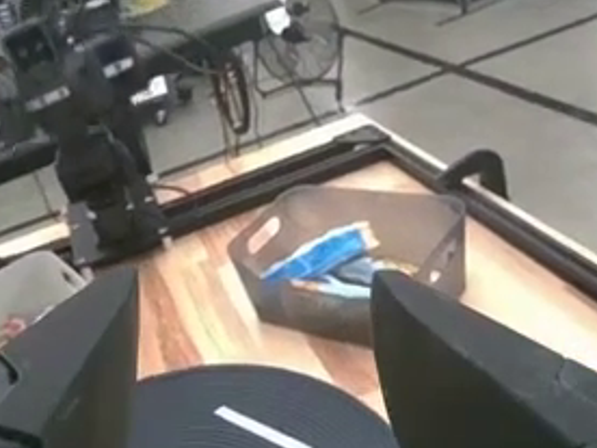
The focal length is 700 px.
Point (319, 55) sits 3868 millimetres from the camera.
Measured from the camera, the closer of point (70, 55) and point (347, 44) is point (70, 55).
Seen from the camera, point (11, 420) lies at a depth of 59 millimetres.
